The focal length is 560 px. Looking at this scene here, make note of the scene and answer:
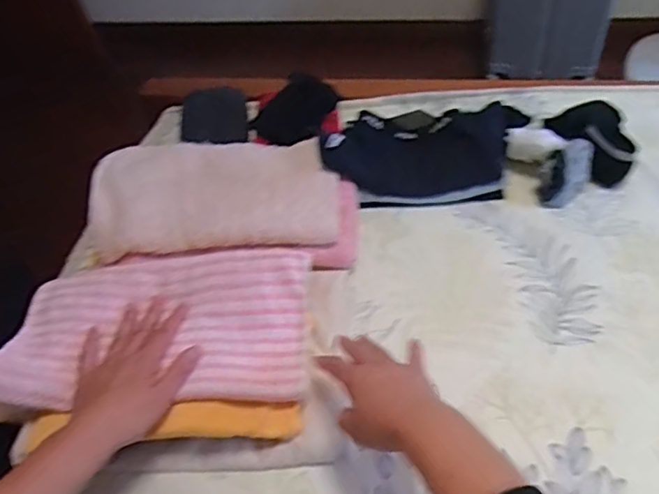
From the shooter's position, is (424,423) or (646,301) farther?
(646,301)

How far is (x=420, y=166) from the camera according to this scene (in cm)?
79.9

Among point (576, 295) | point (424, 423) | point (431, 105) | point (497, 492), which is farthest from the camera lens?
point (431, 105)

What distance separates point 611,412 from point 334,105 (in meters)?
0.645

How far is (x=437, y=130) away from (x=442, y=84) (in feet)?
0.691

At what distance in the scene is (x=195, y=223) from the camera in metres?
0.716

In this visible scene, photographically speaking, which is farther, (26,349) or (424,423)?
(26,349)

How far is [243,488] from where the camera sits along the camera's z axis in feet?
1.801

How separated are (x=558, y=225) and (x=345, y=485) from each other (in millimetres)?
437

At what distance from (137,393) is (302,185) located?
341 millimetres

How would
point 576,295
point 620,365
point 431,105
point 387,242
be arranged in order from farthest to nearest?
point 431,105 → point 387,242 → point 576,295 → point 620,365

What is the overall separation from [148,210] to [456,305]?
42.1 centimetres

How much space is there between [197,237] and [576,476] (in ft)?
1.636

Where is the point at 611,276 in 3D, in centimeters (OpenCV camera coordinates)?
(35.1, 3.7, 66.6)

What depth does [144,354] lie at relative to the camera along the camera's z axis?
54.5 cm

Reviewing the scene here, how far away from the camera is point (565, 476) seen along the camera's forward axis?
51.9 centimetres

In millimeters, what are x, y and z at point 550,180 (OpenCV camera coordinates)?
(301, -91, 735)

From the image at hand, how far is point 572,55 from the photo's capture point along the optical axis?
1.983 metres

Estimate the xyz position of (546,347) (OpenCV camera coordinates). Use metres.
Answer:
(0.245, 0.114, 0.612)

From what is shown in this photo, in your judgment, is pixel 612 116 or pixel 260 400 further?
pixel 612 116

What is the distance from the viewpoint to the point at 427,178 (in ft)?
2.600

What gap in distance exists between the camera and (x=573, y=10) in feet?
6.198

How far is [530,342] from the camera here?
0.616m
